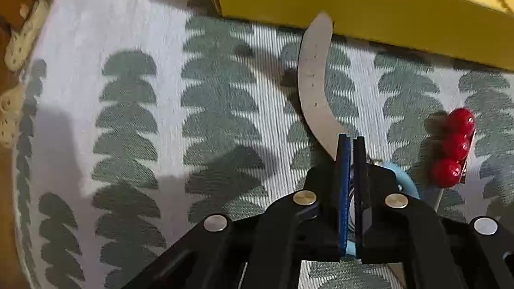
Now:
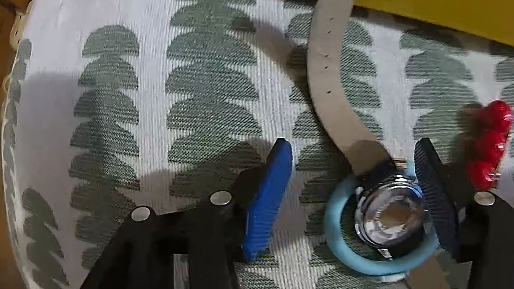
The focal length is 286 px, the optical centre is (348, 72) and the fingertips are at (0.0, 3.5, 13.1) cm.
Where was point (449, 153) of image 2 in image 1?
[419, 154]
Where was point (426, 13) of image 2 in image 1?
[395, 38]
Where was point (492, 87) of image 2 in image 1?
[456, 97]
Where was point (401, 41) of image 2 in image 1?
[375, 62]
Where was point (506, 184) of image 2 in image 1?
[473, 181]
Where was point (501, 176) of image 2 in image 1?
[468, 173]
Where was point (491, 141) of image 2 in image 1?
[455, 144]
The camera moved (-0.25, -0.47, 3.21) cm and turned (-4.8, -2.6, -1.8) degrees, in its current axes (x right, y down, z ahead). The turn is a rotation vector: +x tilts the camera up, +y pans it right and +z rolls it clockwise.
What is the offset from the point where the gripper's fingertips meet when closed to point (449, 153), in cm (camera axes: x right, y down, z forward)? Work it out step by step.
In image 1: (419, 154)
Lens distortion: small
Corrected for the turn = (419, 154) rotated by (4.8, 2.6, 1.8) degrees = (429, 132)
Disparity in y = 132 - 153 = -21 px
Pixels from centre = 132 - 72 = 60 px
Depth = (focal length · move down - pixels from centre · move ahead) / disparity = (286 · (-0.47) - 60 · 3.21) / (-21) = (-134.42 - 192.6) / (-21) = -327.02 / (-21) = 15.6 cm
Right of the camera ≈ 5.9 cm
Down from the camera ≈ 4.8 cm
Offset = (right, down, depth) - fingertips = (5.9, 4.8, 15.6) - (0.0, 3.5, 13.1) = (5.9, 1.3, 2.5) cm
Would the fingertips close on that exact spot? no
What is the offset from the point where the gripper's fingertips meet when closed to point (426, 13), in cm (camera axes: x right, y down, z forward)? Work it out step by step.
In image 1: (395, 38)
Lens distortion: too large to triangulate
Depth by eye ≈ 14.1 cm
Right of the camera ≈ 4.0 cm
Down from the camera ≈ -3.0 cm
Offset = (right, down, depth) - fingertips = (4.0, -3.0, 14.1) - (0.0, 3.5, 13.1) = (4.0, -6.5, 1.0) cm
Would the fingertips close on that exact spot? no
